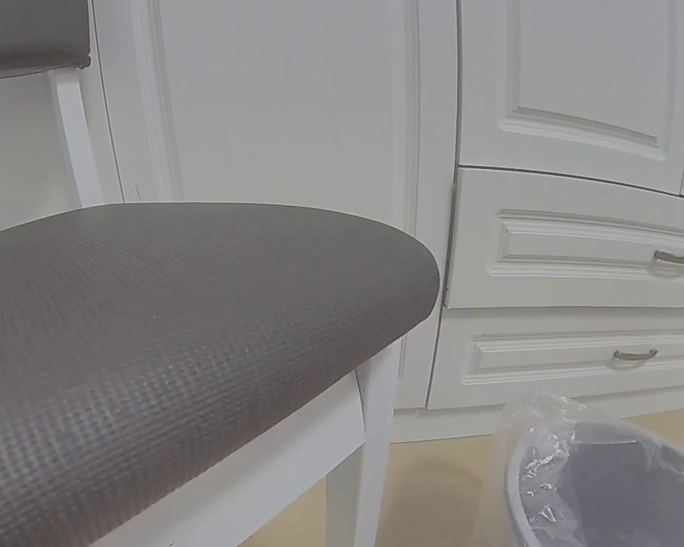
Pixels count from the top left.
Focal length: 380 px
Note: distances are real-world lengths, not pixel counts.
1. Can you estimate how far the spot at pixel column 169, row 353 is from the spot at pixel column 374, row 450? Reply in plain English.
The spot at pixel column 169, row 353 lies at a distance from the spot at pixel column 374, row 450 of about 13.9 centimeters.
2. What depth would a depth sensor at the camera report for the spot at pixel column 427, row 520? Reply in plain English.
The spot at pixel column 427, row 520 lies at roughly 46.9 centimeters from the camera.
3. Camera-to-spot at pixel column 169, row 353 range? Reply in plain English.
The camera depth at the spot at pixel column 169, row 353 is 6.6 centimeters.
4. Give an estimate of the distance between the spot at pixel column 36, row 328 and the spot at pixel column 142, row 45. Reply in plain English.
The segment joining the spot at pixel column 36, row 328 and the spot at pixel column 142, row 45 has a length of 43.3 centimeters.
5. Is the camera closer to the spot at pixel column 590, row 257 than to the spot at pixel column 142, row 45?
No
6. How far is the spot at pixel column 443, row 440 located from the spot at pixel column 590, row 257? Reply in plain English.
The real-world distance between the spot at pixel column 443, row 440 and the spot at pixel column 590, row 257 is approximately 37.9 centimeters.
7. the spot at pixel column 443, row 440 or the spot at pixel column 36, row 328 nearer to camera
Reply in plain English.
Of the spot at pixel column 36, row 328 and the spot at pixel column 443, row 440, the one nearer the lens is the spot at pixel column 36, row 328.
8. Report the depth value at the spot at pixel column 374, row 450. Reply in plain English.
Looking through the camera, the spot at pixel column 374, row 450 is about 17.5 centimeters away.
